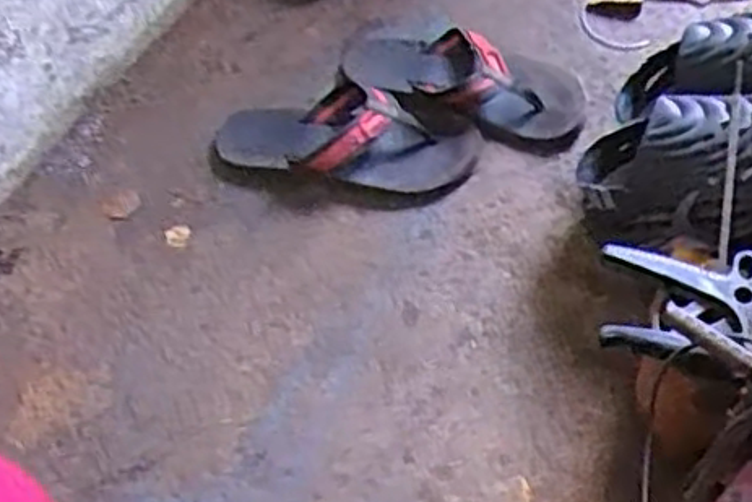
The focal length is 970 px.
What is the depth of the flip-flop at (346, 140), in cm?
97.5
